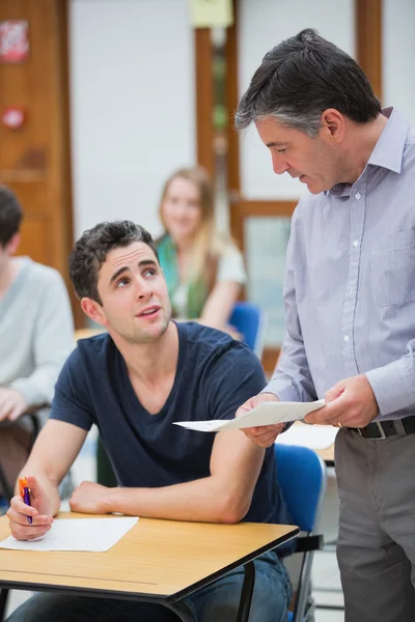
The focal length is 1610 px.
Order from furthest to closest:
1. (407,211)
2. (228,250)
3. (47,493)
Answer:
1. (228,250)
2. (47,493)
3. (407,211)

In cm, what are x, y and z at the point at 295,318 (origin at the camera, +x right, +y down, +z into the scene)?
(20, 2, 362)

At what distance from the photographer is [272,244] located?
11186 mm

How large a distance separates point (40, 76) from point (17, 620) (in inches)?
319

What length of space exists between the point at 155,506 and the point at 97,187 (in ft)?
26.2

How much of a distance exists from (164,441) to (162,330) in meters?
0.28

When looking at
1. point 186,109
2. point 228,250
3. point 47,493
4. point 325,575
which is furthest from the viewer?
point 186,109

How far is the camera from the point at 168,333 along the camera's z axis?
4075mm

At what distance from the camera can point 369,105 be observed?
3.16m

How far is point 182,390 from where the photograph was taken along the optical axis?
3.92 m

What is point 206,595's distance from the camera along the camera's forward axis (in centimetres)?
354

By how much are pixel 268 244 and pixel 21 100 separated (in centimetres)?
203

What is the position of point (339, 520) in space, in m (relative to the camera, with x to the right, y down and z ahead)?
(0.28, 0.44, 3.41)

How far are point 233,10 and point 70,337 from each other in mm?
5271

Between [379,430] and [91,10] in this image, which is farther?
[91,10]

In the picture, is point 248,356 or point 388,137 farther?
point 248,356

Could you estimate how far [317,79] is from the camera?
3.08m

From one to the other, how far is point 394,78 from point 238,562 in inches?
301

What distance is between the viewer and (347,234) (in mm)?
3258

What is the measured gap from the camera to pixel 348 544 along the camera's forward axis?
3380 mm

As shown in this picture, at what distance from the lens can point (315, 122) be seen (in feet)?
10.2

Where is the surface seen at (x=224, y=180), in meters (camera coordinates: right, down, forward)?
(0.12, -0.90, 11.19)

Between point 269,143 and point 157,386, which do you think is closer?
point 269,143
